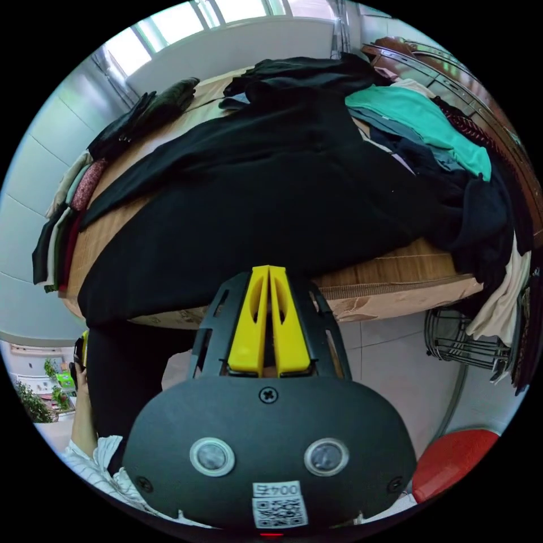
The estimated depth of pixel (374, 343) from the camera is 69.3 centimeters.
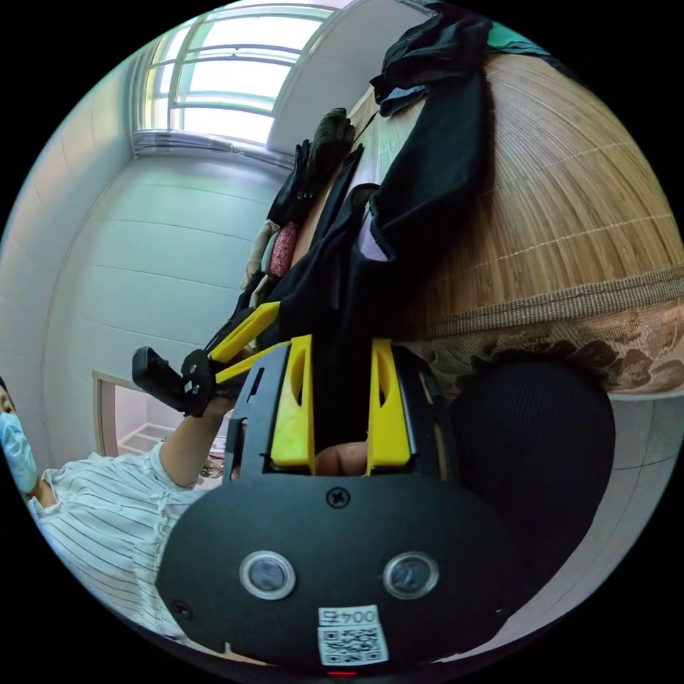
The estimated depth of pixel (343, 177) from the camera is 45.3 centimeters.
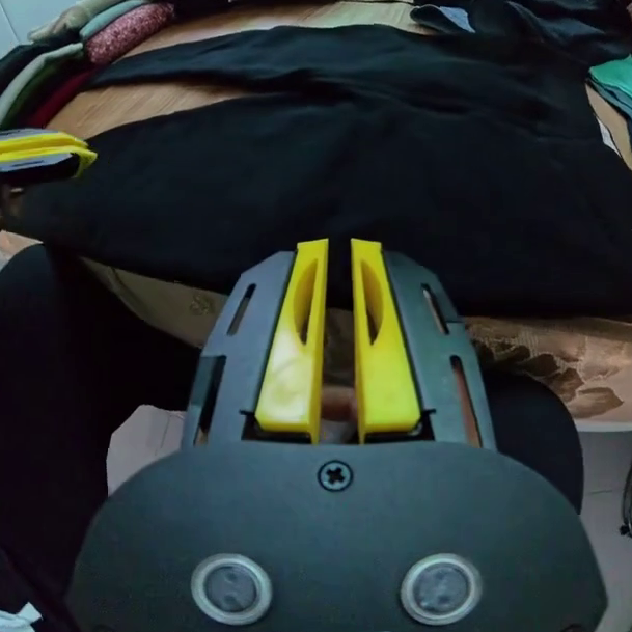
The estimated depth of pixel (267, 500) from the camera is 4.9 centimeters.
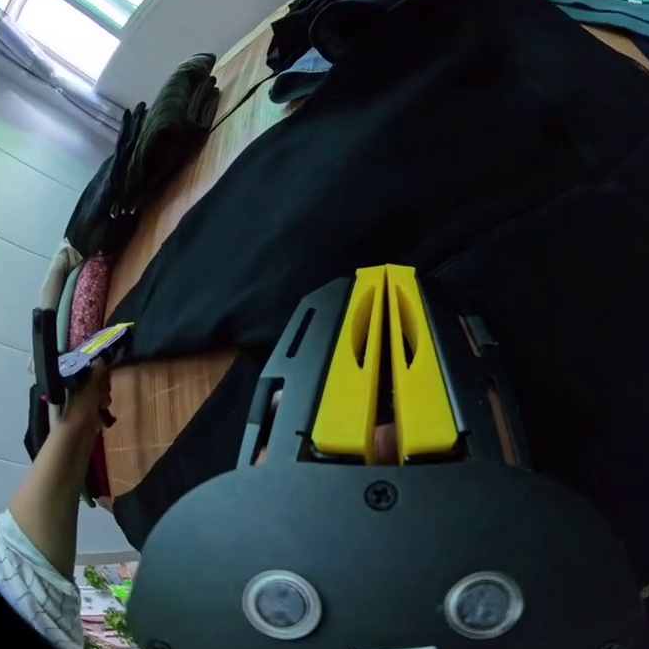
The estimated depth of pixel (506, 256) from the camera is 12.5 centimeters.
